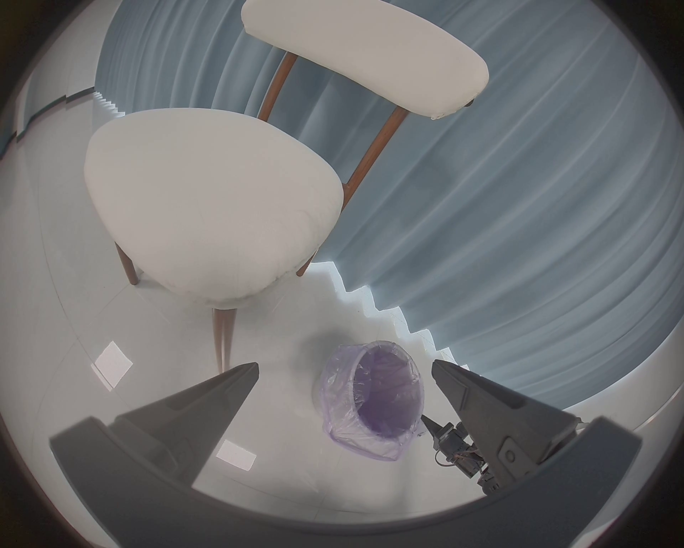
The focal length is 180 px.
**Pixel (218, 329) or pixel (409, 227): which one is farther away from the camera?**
pixel (409, 227)

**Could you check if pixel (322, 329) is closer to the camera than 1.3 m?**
yes

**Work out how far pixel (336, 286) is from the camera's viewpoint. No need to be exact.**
around 0.77 m

